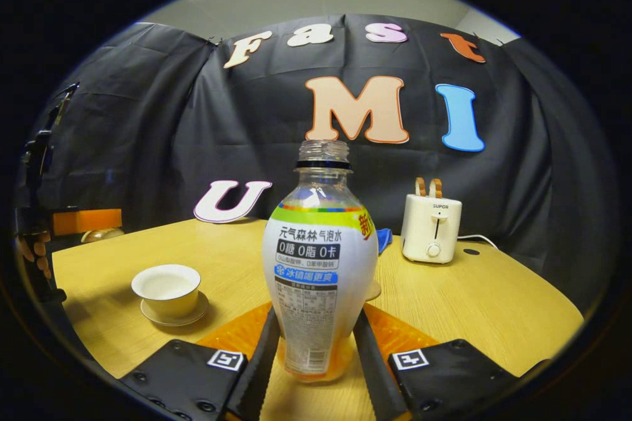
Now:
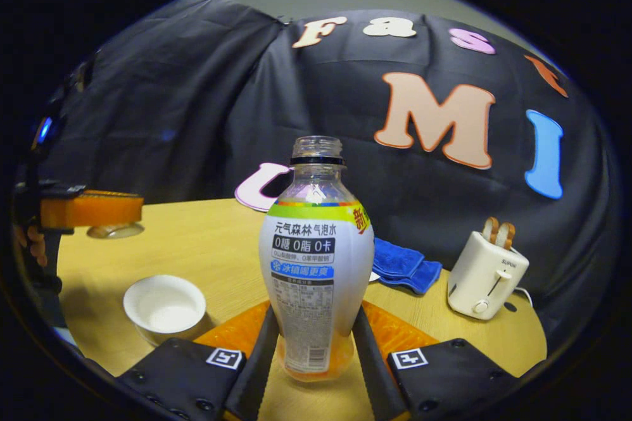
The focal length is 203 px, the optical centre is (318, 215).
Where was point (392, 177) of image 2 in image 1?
hidden
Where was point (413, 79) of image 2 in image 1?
[331, 81]
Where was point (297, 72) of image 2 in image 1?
[230, 91]
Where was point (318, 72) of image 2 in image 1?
[248, 89]
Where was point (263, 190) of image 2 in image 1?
[218, 205]
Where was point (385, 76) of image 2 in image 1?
[307, 83]
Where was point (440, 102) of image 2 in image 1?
[356, 96]
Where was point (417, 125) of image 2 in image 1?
[339, 119]
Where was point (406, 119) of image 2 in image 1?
[330, 117]
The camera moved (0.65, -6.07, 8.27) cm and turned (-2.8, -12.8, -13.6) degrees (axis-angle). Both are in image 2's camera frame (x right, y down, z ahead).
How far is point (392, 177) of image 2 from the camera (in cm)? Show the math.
Match in image 1: hidden, so can't triangulate
Depth by eye ≈ 60.6 cm
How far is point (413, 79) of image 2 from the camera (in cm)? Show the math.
Match in image 1: (331, 81)
Lens distortion: too large to triangulate
Depth by eye ≈ 48.1 cm
